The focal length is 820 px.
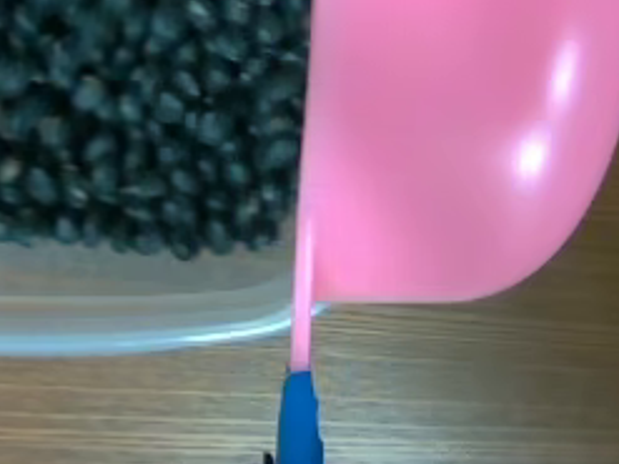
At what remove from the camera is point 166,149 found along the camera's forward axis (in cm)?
20.7

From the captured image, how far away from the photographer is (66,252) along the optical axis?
21.3 cm

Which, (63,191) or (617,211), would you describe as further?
(617,211)

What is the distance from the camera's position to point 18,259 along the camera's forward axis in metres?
0.209

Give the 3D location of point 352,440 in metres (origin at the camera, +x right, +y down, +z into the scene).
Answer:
(0.015, 0.075, 0.298)

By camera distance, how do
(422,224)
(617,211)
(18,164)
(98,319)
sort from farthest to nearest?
1. (617,211)
2. (18,164)
3. (98,319)
4. (422,224)

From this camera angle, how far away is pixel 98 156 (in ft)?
0.670

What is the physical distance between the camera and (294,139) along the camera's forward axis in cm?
20.7

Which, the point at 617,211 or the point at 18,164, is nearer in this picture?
the point at 18,164

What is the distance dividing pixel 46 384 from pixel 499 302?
0.533 ft

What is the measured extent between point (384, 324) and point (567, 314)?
0.080 metres

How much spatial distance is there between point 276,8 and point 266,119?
0.028 m

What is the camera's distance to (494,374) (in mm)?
314

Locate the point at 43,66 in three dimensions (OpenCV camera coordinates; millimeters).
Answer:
(-66, -41, 200)

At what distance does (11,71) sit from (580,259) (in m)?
0.218

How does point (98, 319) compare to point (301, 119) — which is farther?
point (301, 119)

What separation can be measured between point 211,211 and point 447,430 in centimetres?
15.2

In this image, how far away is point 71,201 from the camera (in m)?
0.206

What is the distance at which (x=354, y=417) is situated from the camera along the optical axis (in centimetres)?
29.5

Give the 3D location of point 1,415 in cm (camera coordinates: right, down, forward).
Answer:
(-9.4, 5.6, 24.9)

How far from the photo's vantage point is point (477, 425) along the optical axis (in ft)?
1.040

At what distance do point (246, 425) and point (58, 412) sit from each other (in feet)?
0.206

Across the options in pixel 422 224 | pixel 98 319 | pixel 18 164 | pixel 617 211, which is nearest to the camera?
pixel 422 224
